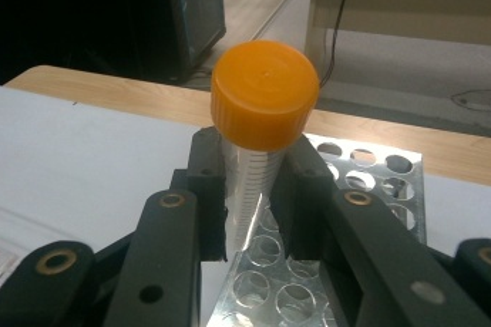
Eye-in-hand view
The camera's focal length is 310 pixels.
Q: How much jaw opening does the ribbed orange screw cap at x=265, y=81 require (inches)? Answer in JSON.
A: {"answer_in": 0.8}
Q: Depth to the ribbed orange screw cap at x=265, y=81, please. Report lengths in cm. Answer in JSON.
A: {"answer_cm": 6.2}
